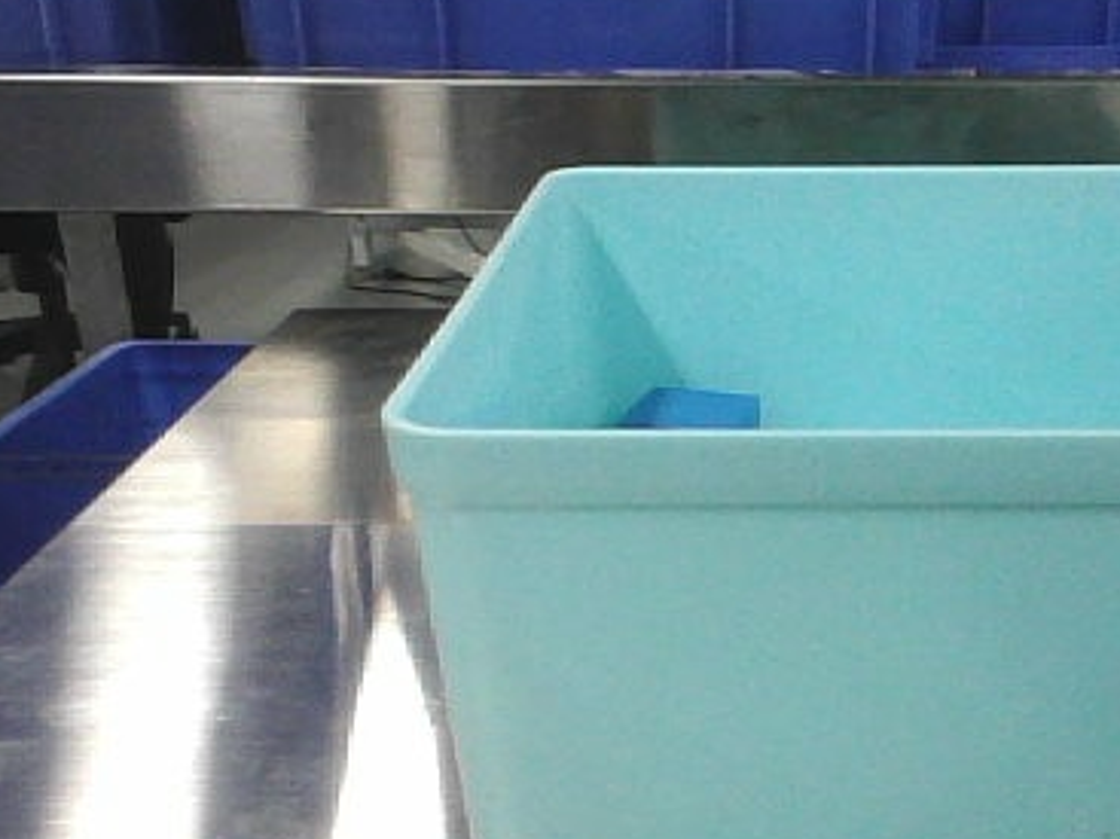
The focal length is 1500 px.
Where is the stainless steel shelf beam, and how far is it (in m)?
(187, 144), 0.663 m
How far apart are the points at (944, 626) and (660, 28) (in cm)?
52.1
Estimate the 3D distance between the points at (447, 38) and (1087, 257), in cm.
38.0
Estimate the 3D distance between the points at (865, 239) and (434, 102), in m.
0.263
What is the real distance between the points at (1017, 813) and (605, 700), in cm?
8.2
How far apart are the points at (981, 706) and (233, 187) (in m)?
0.502
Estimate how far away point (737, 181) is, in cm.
47.3
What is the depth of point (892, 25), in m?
0.718
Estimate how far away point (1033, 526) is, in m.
0.263
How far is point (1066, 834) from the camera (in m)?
0.292
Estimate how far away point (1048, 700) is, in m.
0.279
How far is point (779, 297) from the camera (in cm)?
48.4
